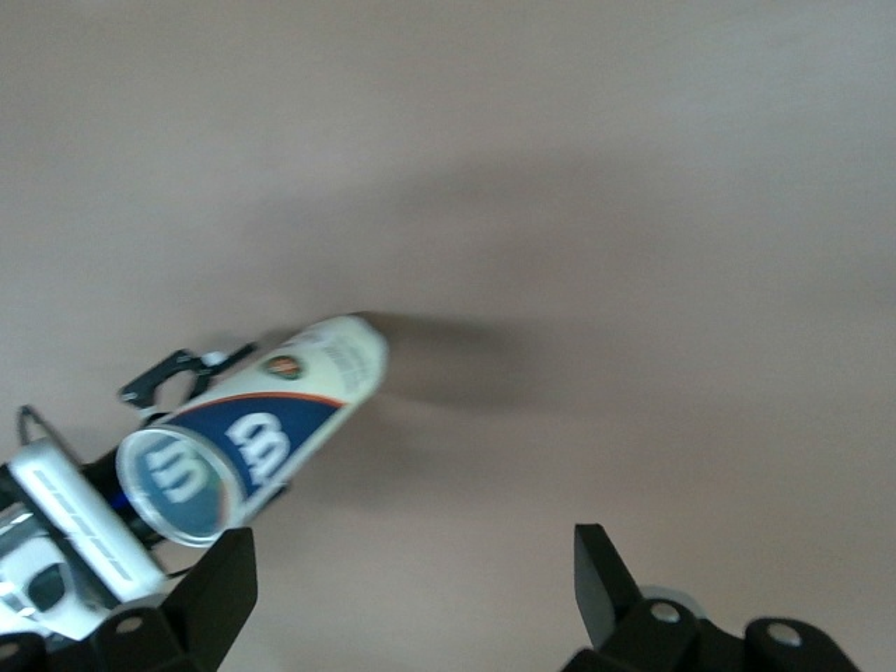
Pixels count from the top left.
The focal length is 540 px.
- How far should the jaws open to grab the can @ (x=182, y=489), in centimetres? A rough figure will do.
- It measures about 7 centimetres.
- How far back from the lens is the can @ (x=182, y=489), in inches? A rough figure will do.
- Around 14 inches.
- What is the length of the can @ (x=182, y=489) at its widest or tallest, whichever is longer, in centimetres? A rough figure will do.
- Estimated 21 centimetres.
